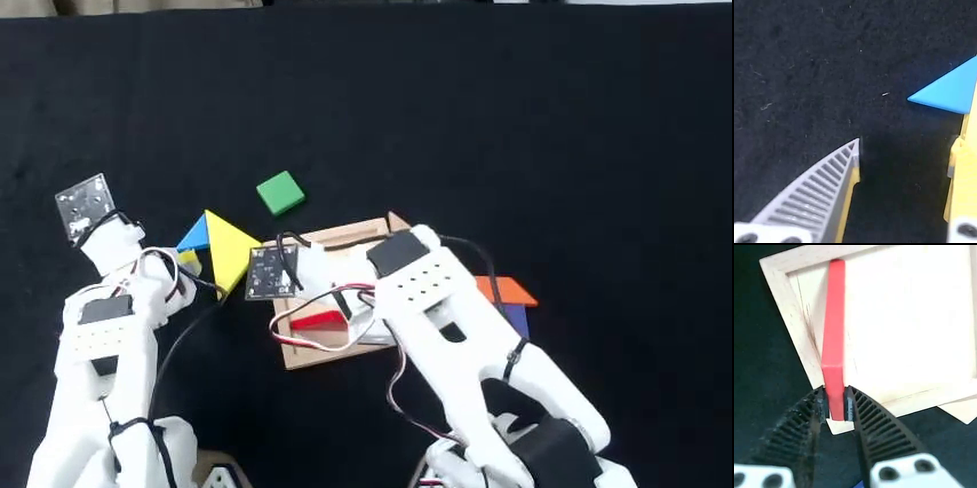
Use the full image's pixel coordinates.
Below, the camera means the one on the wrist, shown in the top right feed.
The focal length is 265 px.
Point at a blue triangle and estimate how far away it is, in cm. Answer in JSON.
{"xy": [947, 88], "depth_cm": 14.6}
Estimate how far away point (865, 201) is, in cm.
14.1
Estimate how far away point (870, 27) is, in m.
0.146
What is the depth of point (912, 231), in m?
0.143
